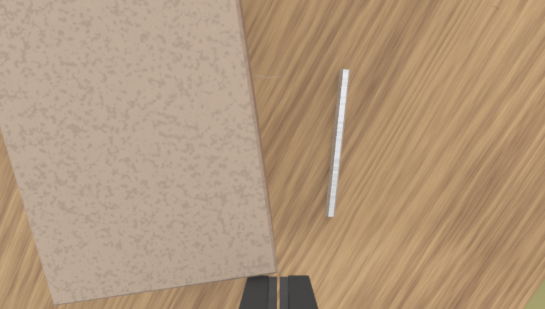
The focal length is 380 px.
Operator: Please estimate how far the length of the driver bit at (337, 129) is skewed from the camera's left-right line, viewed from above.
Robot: 86°.
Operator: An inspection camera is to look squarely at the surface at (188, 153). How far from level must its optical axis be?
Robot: 90°.
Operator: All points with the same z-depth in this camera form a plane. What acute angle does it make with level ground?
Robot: 13°.
